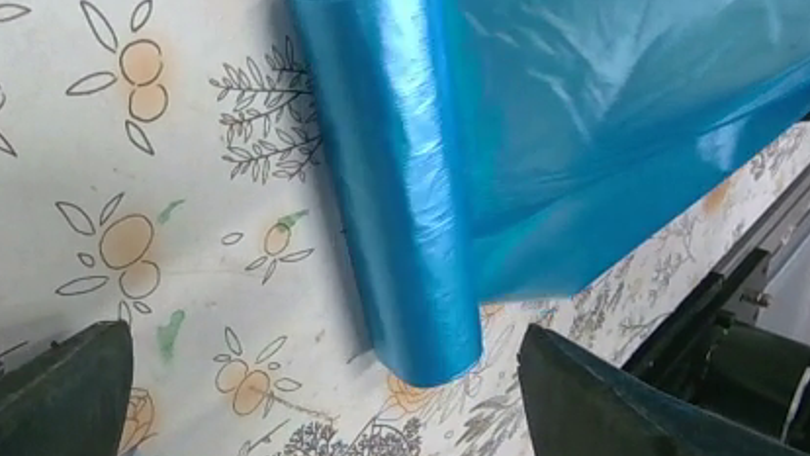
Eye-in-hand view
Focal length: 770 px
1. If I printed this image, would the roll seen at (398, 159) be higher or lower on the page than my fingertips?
higher
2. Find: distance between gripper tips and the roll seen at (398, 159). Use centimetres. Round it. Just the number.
5
